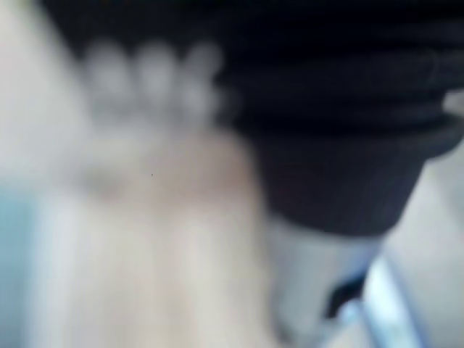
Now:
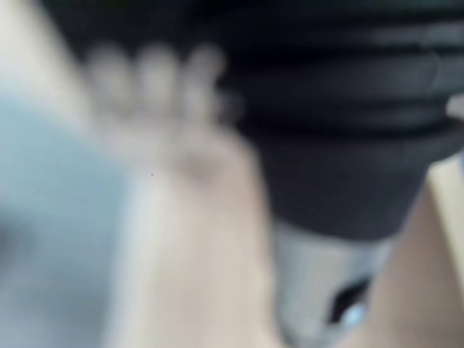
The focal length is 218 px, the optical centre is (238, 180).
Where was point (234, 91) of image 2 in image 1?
on the gripper
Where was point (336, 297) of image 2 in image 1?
on the gripper
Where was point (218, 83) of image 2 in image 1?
on the gripper
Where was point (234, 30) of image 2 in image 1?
on the gripper
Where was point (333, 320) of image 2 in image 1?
on the gripper
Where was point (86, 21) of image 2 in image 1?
on the gripper
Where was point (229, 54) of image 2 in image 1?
on the gripper
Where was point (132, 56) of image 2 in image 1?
on the gripper
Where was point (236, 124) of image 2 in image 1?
on the gripper
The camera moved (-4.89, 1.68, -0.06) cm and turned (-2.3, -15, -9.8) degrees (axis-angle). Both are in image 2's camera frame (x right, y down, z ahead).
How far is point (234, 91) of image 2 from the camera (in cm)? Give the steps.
Match in image 1: it moves with the camera, so can't triangulate
Depth ≈ 6.5 cm
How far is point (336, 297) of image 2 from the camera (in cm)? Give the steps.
Match in image 1: it moves with the camera, so can't triangulate
Depth ≈ 8.8 cm
